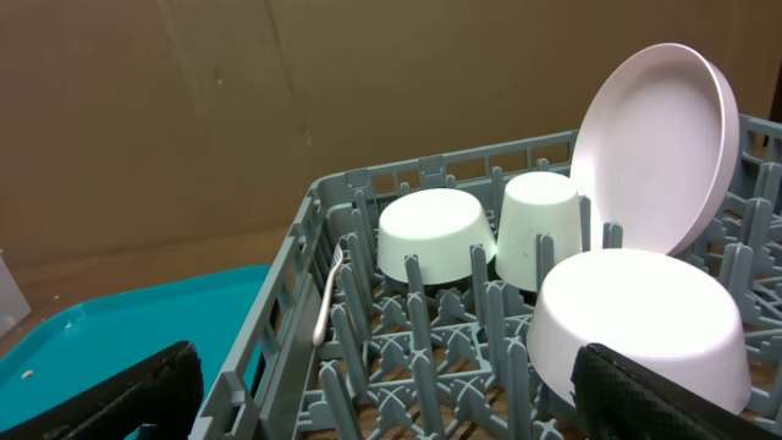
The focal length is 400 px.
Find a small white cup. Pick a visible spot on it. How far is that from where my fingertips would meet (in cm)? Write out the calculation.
Where the fingertips would meet: at (386, 364), depth ≈ 9.5 cm
Small white cup: at (541, 213), depth ≈ 30.9 cm
Ahead = object depth − fingertip depth = 30.9 − 9.5 = 21.4 cm
Right of the fingertips ≈ 12.1 cm
Down from the fingertips ≈ -3.9 cm
Straight-line distance = √(ahead² + right² + down²) = √(21.4² + 12.1² + (-3.9)²) = 24.9 cm
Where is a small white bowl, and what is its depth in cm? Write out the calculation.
Pixel: (433, 221)
Edge pixels: (378, 243), (491, 229)
Size in the image = √((491 − 378)² + (243 − 229)²) = 114 px
Actual size ≈ 10.4 cm
Depth = focal length × actual size ÷ size in the image = 400 × 10.4 ÷ 114 = 36.5 cm
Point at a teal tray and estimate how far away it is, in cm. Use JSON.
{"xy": [113, 330], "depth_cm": 46.3}
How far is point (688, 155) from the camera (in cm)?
30.2
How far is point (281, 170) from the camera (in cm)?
61.3
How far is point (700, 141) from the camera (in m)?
0.293
